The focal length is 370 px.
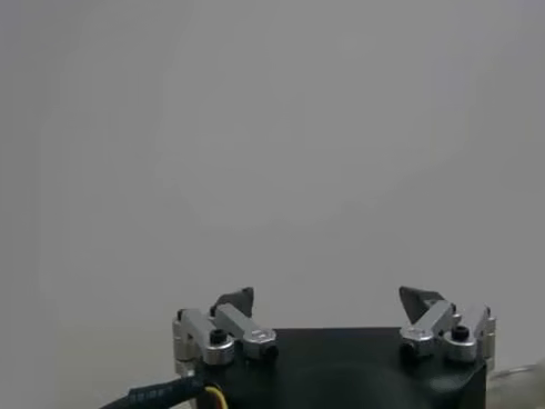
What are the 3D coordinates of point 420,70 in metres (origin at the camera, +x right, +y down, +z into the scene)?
(0.239, -0.216, 0.569)

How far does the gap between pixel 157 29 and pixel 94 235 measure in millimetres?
351

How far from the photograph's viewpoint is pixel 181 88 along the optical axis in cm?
60.9

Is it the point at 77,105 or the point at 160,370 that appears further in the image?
the point at 77,105

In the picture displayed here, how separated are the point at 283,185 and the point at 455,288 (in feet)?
1.01

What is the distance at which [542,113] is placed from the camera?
53.8 centimetres

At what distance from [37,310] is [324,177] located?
50.4 cm

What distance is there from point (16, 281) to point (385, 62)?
0.69 metres

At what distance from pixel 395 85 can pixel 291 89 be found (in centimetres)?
16.8

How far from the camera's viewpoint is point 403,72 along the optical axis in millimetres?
571

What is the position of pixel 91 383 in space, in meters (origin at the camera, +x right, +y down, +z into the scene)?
(-0.278, 0.277, 0.586)

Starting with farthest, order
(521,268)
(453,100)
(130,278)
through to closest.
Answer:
(130,278)
(453,100)
(521,268)

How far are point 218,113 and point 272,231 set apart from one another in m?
0.21

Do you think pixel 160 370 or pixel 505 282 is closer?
pixel 505 282

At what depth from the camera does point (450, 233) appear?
20.99 inches

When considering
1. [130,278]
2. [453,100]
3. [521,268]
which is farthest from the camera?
[130,278]

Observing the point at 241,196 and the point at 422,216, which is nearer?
the point at 422,216

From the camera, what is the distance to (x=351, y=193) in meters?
0.57

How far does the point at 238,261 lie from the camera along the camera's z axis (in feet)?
1.93

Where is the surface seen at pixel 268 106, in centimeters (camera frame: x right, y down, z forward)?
(-0.6, -15.8, 59.4)

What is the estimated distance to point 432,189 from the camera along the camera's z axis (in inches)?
21.45

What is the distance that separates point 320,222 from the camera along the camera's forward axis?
1.894ft

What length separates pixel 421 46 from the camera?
574 mm
